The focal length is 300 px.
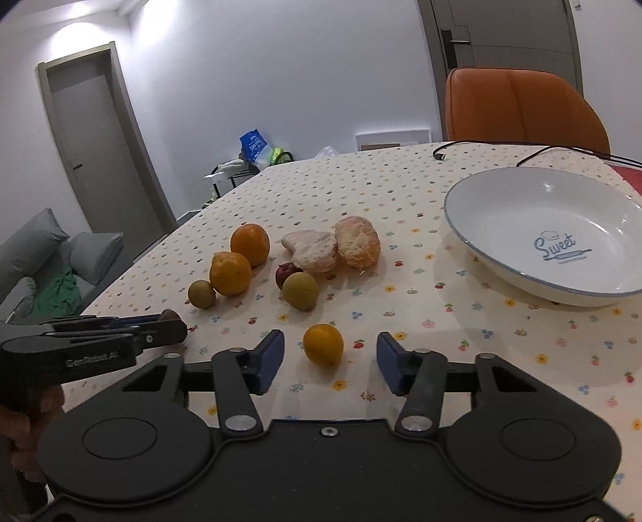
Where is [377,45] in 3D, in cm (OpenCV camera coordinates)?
(27.1, -124.9, 135.8)

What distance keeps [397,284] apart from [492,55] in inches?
66.14

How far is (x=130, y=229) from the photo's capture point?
2.32 metres

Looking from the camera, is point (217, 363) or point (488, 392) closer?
point (488, 392)

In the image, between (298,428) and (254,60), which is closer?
(298,428)

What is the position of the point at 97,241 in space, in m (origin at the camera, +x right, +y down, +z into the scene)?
(-1.333, -0.139, 1.342)

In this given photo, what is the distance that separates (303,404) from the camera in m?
0.16

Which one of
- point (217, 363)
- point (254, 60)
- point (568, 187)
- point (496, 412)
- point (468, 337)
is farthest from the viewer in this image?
point (254, 60)

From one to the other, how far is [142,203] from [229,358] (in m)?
2.97

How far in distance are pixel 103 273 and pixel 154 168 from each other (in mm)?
1507

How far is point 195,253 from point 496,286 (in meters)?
0.34

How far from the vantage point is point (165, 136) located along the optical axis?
2285 mm

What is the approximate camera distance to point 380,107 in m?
1.59

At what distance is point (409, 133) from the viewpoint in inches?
62.96

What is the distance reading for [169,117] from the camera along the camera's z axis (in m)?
2.14

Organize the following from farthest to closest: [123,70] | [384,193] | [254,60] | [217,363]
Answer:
1. [123,70]
2. [254,60]
3. [384,193]
4. [217,363]

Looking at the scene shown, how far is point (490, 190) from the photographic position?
0.26m

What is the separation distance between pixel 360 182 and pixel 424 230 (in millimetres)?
178

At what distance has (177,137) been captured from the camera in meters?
2.25

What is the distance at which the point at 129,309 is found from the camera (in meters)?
0.29

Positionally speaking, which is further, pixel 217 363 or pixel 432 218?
pixel 432 218

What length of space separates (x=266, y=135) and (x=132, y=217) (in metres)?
1.51

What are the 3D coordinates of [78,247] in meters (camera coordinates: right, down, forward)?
(-1.595, -0.113, 1.401)
